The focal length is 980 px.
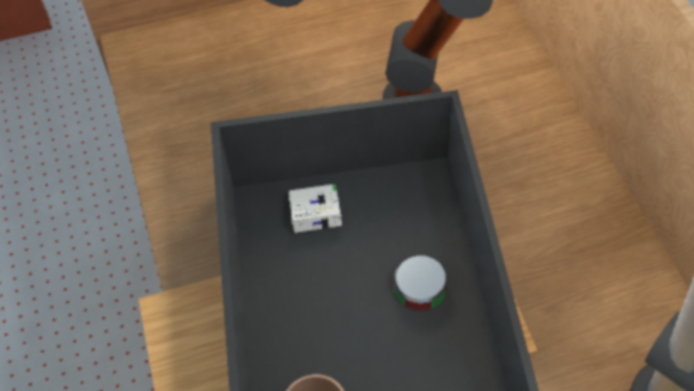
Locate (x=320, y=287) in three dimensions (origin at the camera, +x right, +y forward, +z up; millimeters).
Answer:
(-41, 1591, -146)

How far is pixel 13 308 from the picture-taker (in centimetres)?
242.5

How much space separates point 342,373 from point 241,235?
0.30 metres

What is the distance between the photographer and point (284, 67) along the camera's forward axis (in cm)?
186.4

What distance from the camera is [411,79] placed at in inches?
65.40

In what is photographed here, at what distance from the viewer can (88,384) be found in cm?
230.5

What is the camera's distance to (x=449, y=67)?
1.85 meters

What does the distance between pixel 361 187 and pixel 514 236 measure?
0.28 metres

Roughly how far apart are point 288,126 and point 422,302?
35.5cm

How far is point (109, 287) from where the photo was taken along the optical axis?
2.44 meters

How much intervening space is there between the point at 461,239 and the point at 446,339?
18.4 cm

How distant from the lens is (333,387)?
1412mm

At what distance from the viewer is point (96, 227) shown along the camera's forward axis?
254.1 centimetres

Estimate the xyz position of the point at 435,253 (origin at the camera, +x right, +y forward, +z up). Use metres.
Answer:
(0.145, 1.615, -0.095)

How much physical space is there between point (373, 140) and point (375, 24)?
0.36m

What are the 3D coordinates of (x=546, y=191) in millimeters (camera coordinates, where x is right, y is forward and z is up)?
(345, 1676, 6)

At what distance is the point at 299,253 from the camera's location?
5.343 feet
